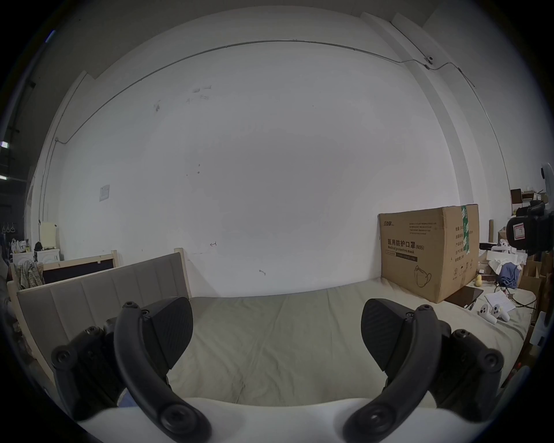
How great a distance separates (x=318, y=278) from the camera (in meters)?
1.11

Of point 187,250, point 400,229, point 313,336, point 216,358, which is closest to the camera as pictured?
point 216,358

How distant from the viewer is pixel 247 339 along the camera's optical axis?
0.59 metres

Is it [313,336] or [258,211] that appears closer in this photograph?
[313,336]

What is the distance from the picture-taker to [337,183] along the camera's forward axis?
3.700ft

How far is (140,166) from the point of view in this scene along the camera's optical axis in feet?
3.70

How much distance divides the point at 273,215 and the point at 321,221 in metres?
0.34

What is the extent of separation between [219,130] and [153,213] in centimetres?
87.7

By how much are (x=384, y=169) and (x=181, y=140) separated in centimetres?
171.9

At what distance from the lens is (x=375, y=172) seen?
3.683 feet

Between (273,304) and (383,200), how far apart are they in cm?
111.1

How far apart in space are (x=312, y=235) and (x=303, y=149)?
63.4cm

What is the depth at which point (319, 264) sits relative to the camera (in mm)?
1117

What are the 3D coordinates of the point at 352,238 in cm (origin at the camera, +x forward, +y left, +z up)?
(112.2, -55.3, -11.8)

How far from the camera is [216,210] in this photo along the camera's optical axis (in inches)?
44.34

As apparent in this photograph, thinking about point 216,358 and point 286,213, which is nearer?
point 216,358

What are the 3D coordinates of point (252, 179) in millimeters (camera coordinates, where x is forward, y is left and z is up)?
(1131, 177, 306)

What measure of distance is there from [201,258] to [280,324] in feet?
2.46

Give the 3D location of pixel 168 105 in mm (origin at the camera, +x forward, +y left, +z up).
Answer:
(1146, 1113, 1187)

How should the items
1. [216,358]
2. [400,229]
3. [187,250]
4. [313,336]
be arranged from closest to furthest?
[216,358] → [313,336] → [400,229] → [187,250]

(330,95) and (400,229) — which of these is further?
(330,95)

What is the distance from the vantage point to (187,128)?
44.83 inches

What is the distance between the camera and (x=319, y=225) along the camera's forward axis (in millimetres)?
1124
